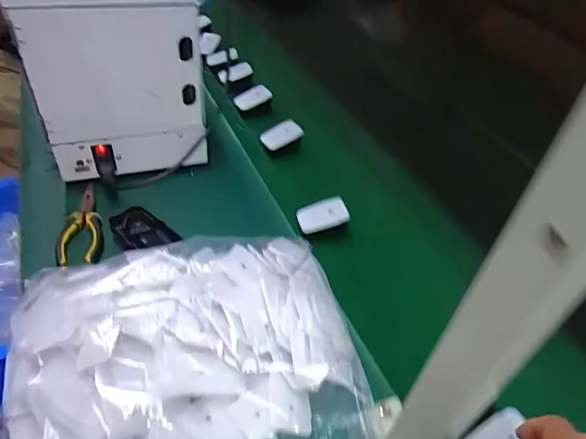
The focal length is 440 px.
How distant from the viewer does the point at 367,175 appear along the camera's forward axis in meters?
1.37

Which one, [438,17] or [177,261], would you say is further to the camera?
[438,17]

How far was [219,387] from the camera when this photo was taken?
41.0 centimetres

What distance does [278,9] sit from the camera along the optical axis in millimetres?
1571

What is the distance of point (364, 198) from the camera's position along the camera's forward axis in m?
1.37

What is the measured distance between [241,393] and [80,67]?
0.44 metres

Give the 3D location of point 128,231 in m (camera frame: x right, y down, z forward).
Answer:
(-0.219, 0.016, 0.587)

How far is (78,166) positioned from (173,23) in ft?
0.82

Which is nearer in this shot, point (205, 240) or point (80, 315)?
point (80, 315)

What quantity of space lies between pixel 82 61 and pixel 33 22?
0.07m

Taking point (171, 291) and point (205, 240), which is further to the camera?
point (205, 240)

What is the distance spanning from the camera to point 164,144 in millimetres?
659

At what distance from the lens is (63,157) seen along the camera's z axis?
0.63m

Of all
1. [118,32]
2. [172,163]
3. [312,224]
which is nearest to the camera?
[118,32]

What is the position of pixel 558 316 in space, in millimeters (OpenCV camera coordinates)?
(151, 55, 250)

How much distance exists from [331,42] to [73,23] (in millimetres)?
1163

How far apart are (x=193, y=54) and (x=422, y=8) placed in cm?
108.7

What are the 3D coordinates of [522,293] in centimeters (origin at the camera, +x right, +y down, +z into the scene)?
(12.4, 4.0, 23.7)

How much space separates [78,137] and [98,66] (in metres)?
0.11

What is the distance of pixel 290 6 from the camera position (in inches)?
60.74

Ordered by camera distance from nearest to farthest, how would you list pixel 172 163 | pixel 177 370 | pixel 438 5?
1. pixel 177 370
2. pixel 172 163
3. pixel 438 5

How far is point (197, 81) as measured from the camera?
0.62m

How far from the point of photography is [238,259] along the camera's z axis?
49.0 centimetres
